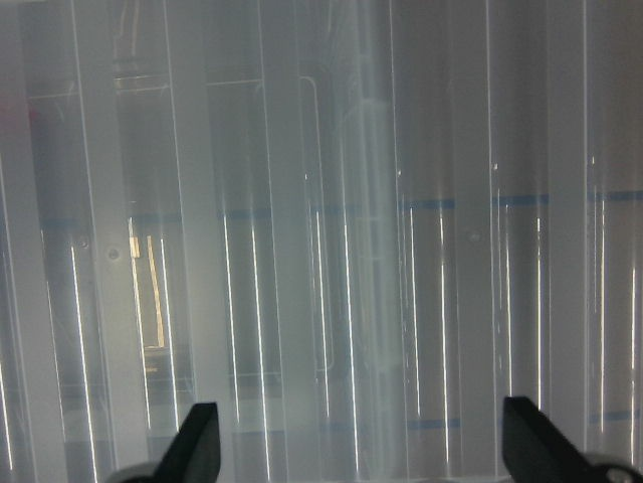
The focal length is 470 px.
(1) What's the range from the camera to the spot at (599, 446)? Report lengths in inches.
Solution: Depth: 20.0in.
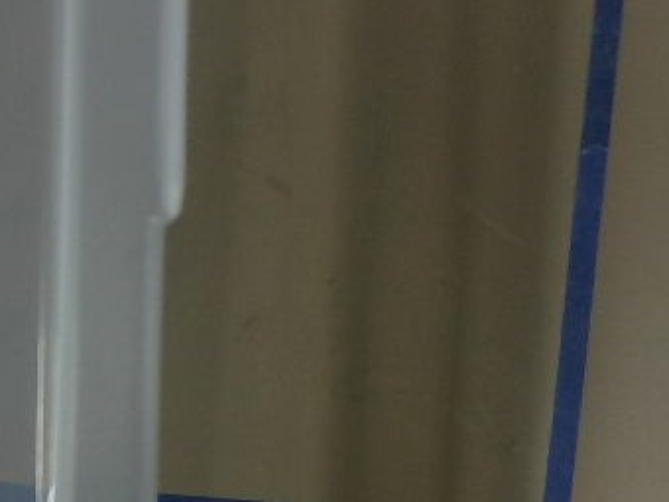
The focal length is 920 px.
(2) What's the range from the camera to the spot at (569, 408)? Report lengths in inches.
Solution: Depth: 12.9in.
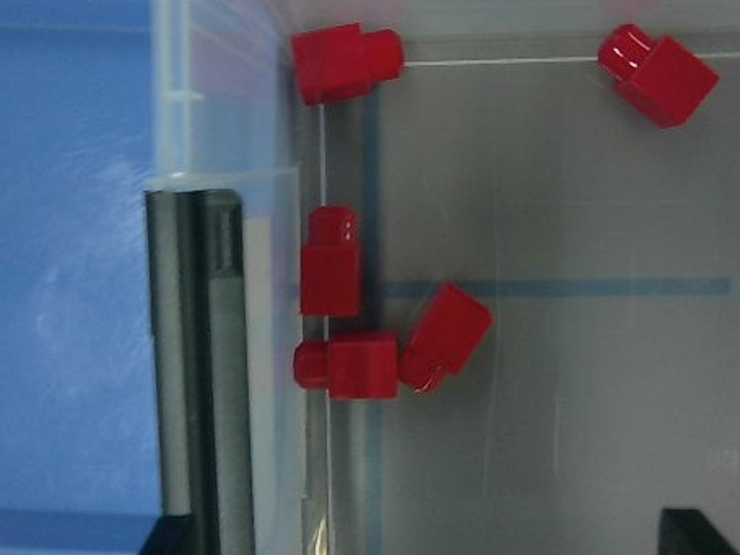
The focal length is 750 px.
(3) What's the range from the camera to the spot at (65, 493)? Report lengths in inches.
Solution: Depth: 13.6in.
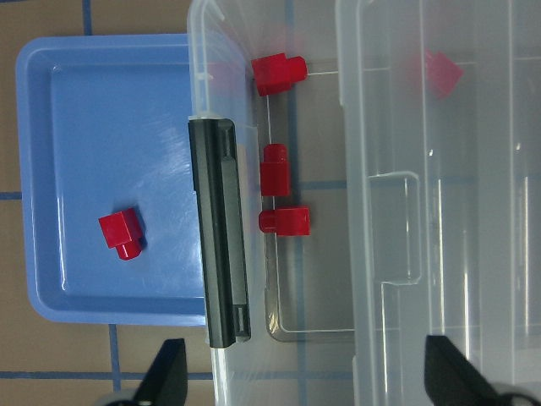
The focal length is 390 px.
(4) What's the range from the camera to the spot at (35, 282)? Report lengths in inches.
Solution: Depth: 18.1in.
